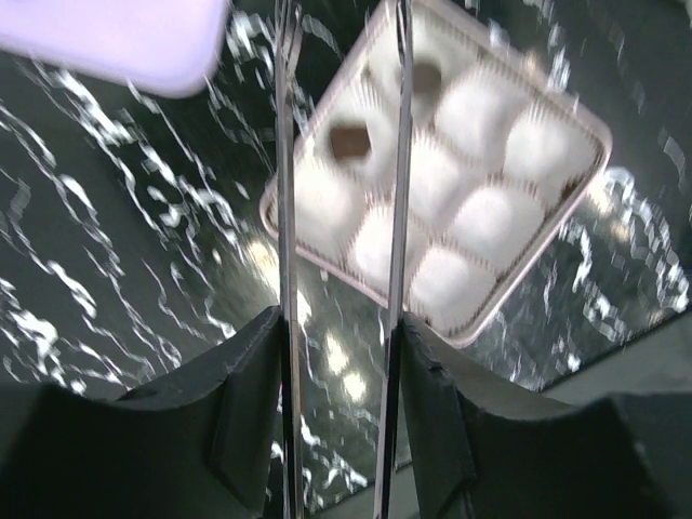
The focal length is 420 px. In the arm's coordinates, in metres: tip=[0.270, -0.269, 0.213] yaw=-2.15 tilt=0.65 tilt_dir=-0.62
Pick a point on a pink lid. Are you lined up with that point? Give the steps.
Pink lid: at (159, 45)
Going straight down, the gripper lands at: (337, 240)
Gap right in the picture ≈ -0.133 m
Gap up in the picture ≈ 0.139 m
Picture right, in the arm's axes = (cos(yaw), sin(yaw)) = (cos(-2.15), sin(-2.15)) = (-0.547, -0.837)
Picture up, in the arm's axes = (-sin(yaw), cos(yaw)) = (0.837, -0.547)
Move = gap right · picture right + gap up · picture up = -0.133 · (-0.547, -0.837) + 0.139 · (0.837, -0.547) = (0.189, 0.035) m
Target = tip + move = (0.270, -0.269) + (0.189, 0.035) = (0.459, -0.234) m
Length of the move = √(0.189² + 0.035²) = 0.192 m
Lined up (within 0.02 m)? 0.192 ≥ 0.02, so no
